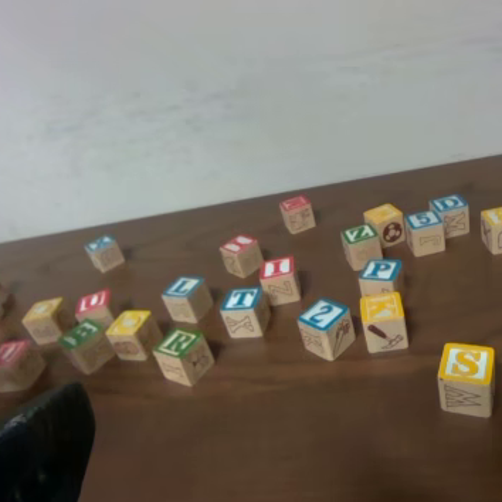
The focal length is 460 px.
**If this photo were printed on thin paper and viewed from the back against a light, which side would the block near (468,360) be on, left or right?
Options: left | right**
left

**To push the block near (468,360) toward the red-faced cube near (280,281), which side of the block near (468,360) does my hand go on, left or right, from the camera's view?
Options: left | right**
right

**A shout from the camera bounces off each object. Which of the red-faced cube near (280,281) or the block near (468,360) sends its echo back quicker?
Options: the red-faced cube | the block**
the block

